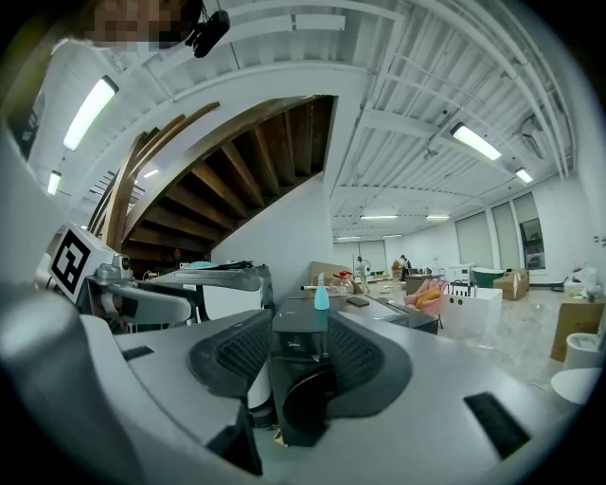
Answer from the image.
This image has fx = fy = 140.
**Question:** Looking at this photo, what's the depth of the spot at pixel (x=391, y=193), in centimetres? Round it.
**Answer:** 305 cm

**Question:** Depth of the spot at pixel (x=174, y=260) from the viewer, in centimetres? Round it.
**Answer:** 130 cm

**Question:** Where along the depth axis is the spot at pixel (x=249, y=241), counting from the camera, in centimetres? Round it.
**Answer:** 198 cm

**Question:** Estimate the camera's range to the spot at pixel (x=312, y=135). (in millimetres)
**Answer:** 1514 mm

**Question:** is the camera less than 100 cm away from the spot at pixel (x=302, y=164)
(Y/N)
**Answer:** N

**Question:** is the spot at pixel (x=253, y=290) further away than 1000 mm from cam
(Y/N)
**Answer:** N

